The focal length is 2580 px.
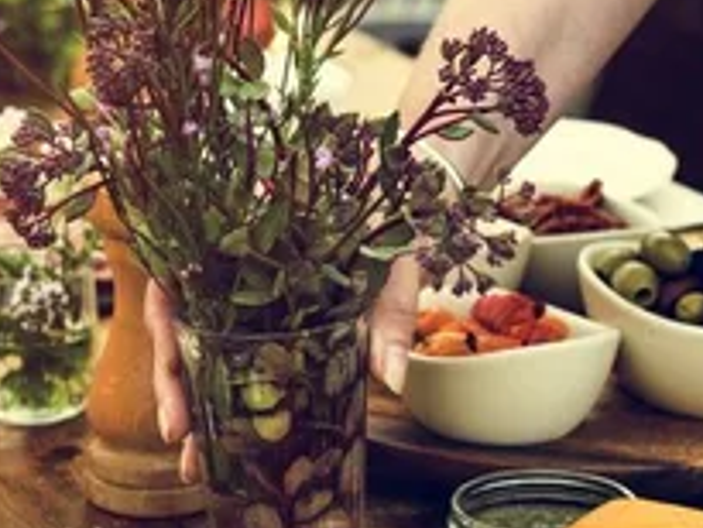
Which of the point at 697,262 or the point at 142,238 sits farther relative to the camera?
the point at 697,262

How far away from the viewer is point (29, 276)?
1.61 meters

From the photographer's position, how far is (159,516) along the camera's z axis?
4.91 ft

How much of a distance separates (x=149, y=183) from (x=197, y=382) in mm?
113

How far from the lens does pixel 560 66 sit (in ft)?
5.84

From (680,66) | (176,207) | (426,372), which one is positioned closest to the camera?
(176,207)

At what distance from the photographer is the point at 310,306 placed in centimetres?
129

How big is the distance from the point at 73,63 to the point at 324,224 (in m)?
1.28

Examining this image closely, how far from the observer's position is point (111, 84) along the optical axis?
1.24 meters

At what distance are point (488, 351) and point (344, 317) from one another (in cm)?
25

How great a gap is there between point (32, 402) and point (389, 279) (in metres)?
0.33

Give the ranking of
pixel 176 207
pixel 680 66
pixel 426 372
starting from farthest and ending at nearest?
pixel 680 66 → pixel 426 372 → pixel 176 207

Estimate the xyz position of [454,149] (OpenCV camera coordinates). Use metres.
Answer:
(0.07, -0.07, 1.65)

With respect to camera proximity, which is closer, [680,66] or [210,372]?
[210,372]

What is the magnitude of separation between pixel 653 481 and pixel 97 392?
329mm

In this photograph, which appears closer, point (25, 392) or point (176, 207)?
point (176, 207)

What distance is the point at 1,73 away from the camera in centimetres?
258

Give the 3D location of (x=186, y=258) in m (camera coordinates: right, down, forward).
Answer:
(-0.08, 0.00, 1.28)

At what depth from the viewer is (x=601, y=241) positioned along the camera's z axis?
176 centimetres

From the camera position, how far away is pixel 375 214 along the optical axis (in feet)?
4.30

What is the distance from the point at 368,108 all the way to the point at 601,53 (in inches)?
25.0

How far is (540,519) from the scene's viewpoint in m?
1.41

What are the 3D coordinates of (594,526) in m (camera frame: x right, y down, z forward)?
(0.12, 0.13, 1.25)
